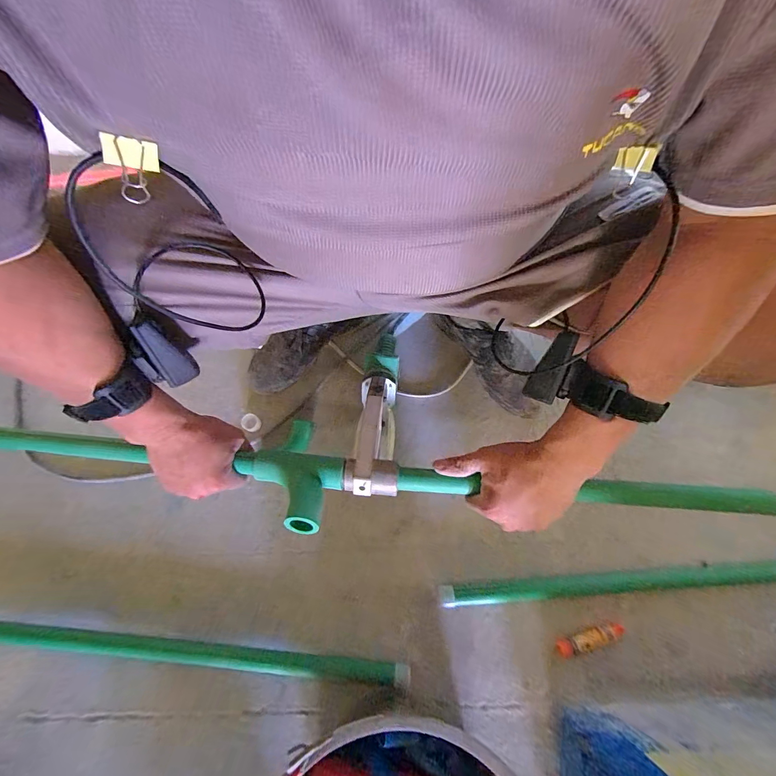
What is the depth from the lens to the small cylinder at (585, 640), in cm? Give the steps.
Edges: (556, 653), (623, 626)
True span across the view ≈ 10.2 cm
Span in the image = √((623 - 556)² + (653 - 626)²) = 72 px
Focal length ≈ 360 px
Distance from the camera = focal length · true span / span in the image = 360 · 10.2 / 72 = 51.0 cm
